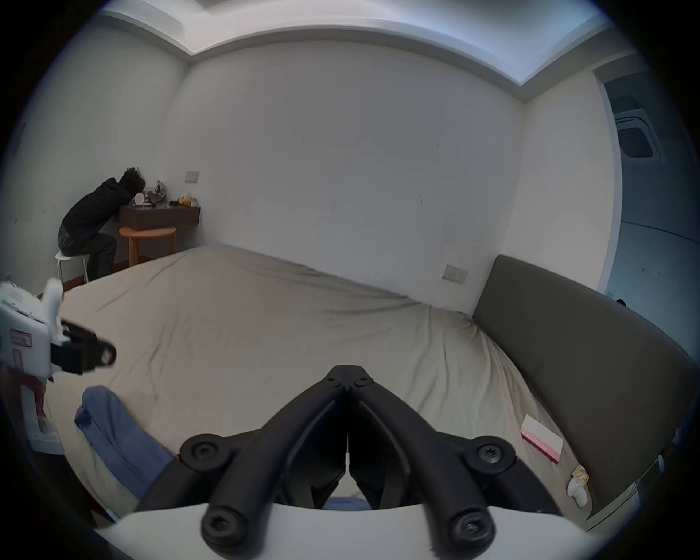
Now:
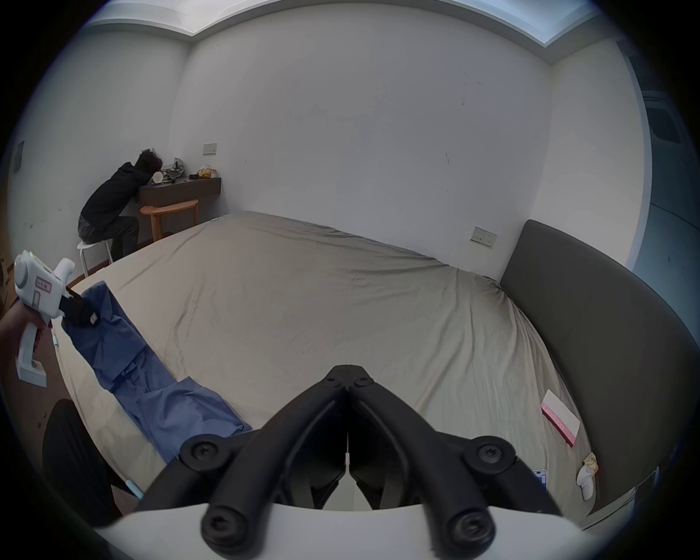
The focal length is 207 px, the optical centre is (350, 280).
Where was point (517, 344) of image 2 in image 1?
[492, 375]
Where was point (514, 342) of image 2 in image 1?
[488, 374]
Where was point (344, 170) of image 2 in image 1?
[320, 210]
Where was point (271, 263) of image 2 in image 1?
[246, 300]
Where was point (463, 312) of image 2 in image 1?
[437, 348]
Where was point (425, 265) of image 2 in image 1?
[398, 303]
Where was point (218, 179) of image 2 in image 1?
[197, 209]
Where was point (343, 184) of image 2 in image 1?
[319, 223]
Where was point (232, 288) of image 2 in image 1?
[206, 325]
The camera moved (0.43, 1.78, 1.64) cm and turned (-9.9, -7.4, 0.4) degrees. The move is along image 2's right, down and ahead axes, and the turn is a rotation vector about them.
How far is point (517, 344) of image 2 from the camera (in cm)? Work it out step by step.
In image 1: (492, 375)
Lens distortion: too large to triangulate
Depth by eye ≈ 64.7 cm
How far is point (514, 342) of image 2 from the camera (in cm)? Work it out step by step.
In image 1: (488, 374)
Lens distortion: too large to triangulate
Depth by eye ≈ 65.7 cm
